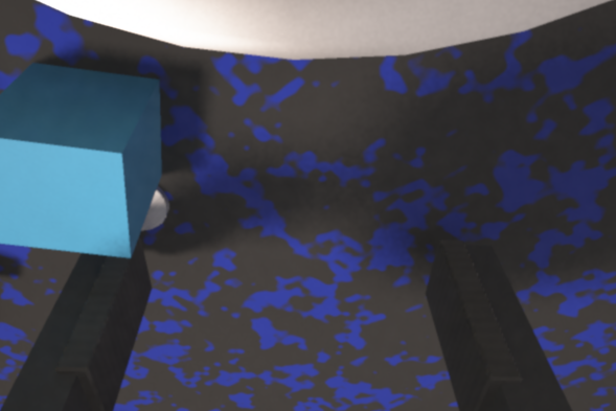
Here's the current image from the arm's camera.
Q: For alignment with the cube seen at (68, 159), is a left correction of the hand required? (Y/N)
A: Y
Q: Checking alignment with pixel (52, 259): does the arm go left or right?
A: Left
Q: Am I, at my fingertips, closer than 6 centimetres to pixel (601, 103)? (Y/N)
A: N
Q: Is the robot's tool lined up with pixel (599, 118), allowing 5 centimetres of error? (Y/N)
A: N
